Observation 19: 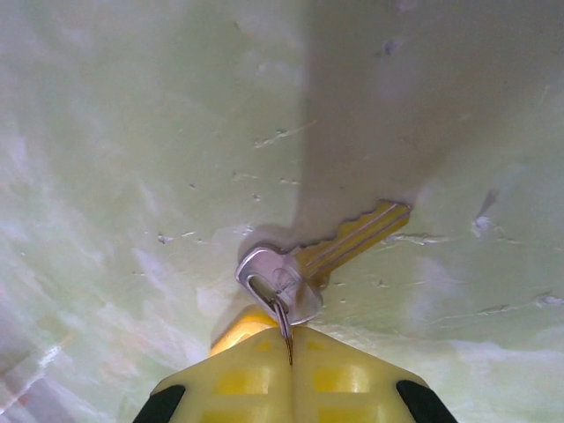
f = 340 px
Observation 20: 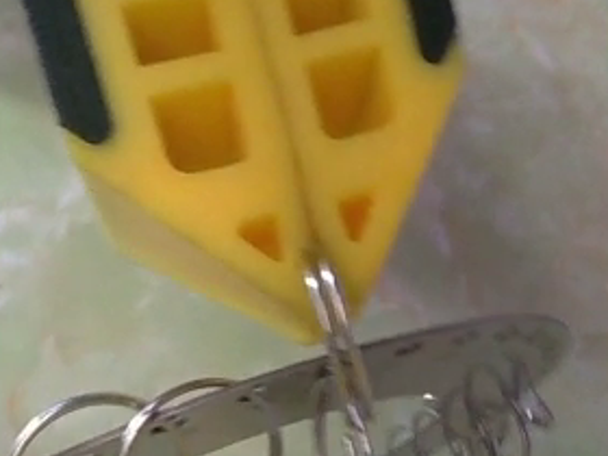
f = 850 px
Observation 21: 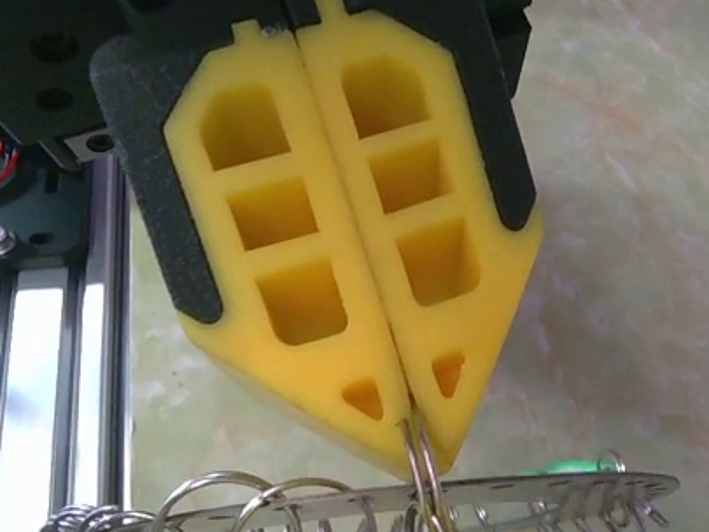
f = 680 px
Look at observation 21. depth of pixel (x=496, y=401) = 30.6 centimeters.
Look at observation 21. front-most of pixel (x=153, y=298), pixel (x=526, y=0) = Pixel (x=526, y=0).
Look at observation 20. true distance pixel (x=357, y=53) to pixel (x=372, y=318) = 22.2 centimeters.
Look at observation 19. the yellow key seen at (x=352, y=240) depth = 8.0 centimeters.
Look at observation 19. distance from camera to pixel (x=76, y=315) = 15.9 centimeters.
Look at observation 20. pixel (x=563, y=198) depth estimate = 36.1 centimeters.
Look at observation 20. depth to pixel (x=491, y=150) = 36.9 centimeters.
